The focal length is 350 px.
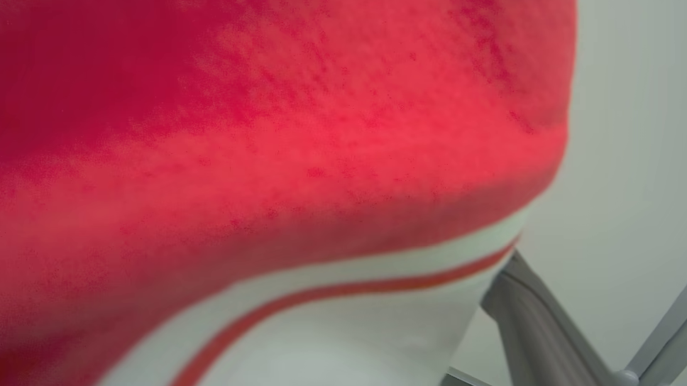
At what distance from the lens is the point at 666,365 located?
19.82 inches

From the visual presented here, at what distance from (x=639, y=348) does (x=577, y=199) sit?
276 millimetres

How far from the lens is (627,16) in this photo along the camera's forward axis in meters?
0.408

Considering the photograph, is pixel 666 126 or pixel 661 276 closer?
pixel 666 126

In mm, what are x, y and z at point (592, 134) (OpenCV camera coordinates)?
(359, -84, 463)

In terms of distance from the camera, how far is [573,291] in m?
0.532

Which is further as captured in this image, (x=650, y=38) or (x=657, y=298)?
(x=657, y=298)

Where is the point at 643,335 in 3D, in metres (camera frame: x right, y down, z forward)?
(0.480, 0.232, 0.506)

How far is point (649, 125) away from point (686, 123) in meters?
0.045

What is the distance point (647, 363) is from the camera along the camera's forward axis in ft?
1.690

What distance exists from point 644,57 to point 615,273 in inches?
12.65

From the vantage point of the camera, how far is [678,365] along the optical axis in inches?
19.45

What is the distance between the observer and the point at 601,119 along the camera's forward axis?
0.453 metres

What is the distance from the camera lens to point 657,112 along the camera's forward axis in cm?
42.4

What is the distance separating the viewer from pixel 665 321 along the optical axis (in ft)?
1.605

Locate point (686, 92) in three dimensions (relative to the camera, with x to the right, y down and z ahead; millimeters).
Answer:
(458, -134, 404)

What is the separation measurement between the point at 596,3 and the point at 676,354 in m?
0.555

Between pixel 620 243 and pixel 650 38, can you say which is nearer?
pixel 650 38

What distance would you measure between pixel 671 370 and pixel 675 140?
0.378 meters

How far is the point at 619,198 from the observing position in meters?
0.470

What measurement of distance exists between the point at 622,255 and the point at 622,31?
0.326 m
